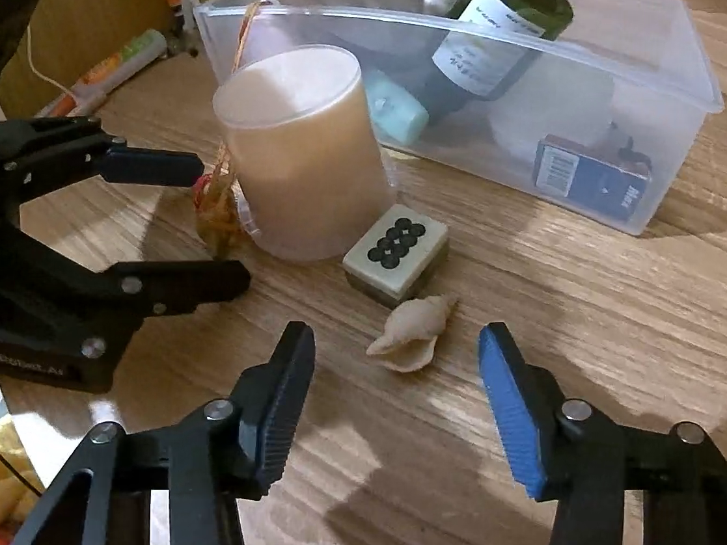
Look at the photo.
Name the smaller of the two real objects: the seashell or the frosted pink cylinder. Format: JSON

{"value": "seashell"}

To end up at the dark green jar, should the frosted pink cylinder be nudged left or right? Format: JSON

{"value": "right"}

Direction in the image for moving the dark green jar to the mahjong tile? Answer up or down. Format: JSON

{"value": "down"}

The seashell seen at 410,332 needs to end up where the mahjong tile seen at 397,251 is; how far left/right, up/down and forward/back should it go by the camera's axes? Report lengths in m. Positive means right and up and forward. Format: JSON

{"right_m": -0.004, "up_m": 0.024, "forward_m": 0.018}

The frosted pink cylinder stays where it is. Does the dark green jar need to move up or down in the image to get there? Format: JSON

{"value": "down"}

